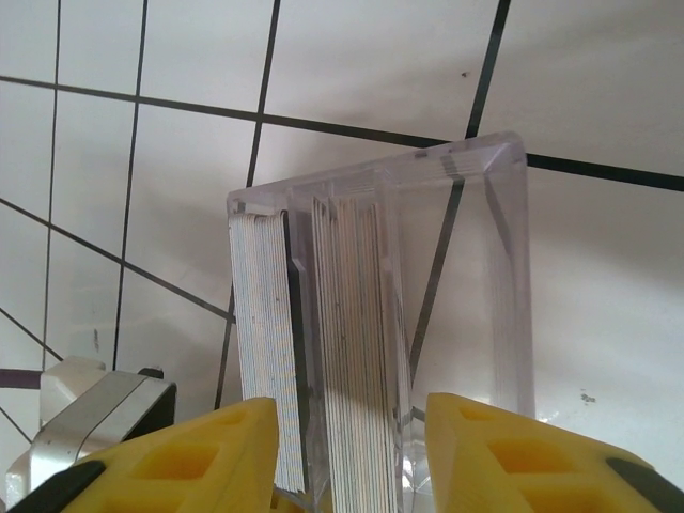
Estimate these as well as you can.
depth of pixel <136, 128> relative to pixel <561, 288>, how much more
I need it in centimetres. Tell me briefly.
It's 11.5 cm farther away.

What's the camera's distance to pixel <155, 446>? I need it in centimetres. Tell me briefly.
It's roughly 6.9 cm from the lens.

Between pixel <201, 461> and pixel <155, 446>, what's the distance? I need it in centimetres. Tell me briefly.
~0.8 cm

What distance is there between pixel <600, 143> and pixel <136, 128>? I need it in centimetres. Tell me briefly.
I get 23.8 cm.

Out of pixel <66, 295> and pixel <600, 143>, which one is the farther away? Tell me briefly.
Looks like pixel <66, 295>.

